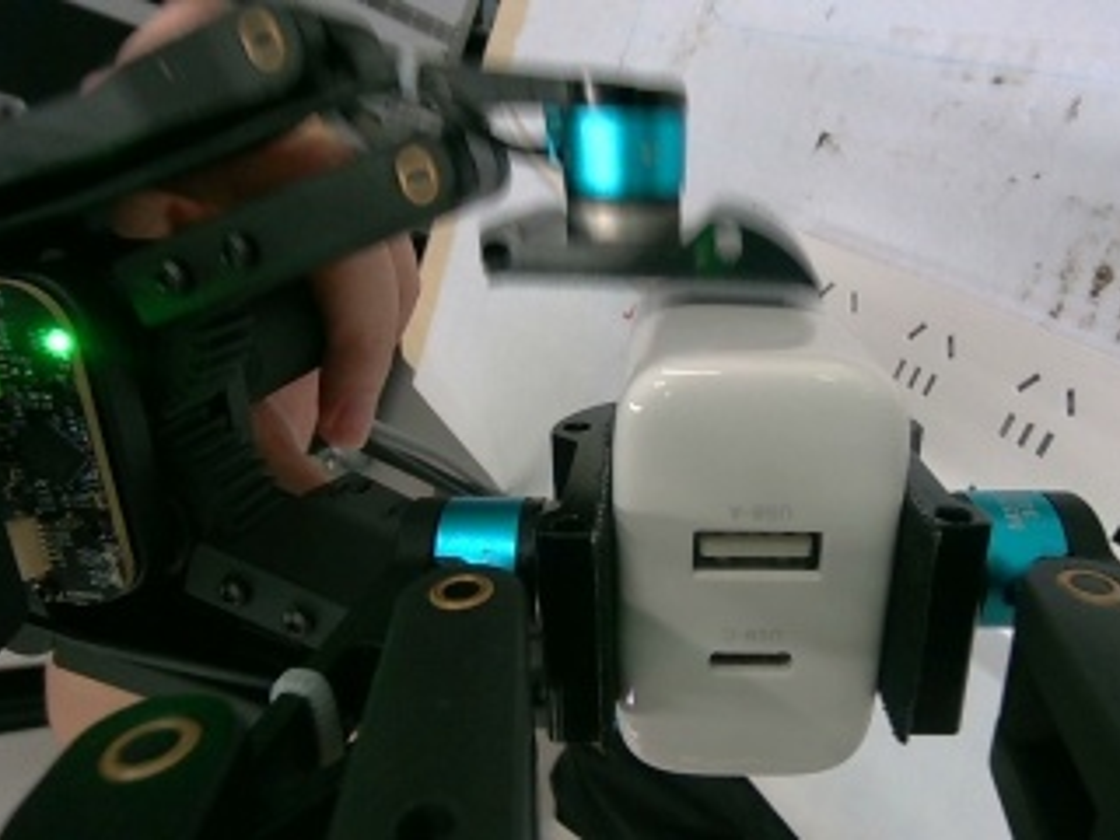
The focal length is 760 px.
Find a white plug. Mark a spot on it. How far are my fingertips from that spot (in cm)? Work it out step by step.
Where the fingertips would meet: pixel (709, 477), depth ~ 11.2 cm
White plug: pixel (761, 421), depth ~ 7.9 cm
Ahead = object depth - fingertip depth = 7.9 - 11.2 = -3.3 cm
Right of the fingertips ~ 0.3 cm
Down from the fingertips ~ -0.8 cm
Distance = sqrt(ahead**2 + right**2 + down**2) = sqrt((-3.3)**2 + 0.3**2 + (-0.8)**2) = 3.4 cm
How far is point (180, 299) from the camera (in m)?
0.123
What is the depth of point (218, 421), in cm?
14.0
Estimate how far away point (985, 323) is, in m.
0.239
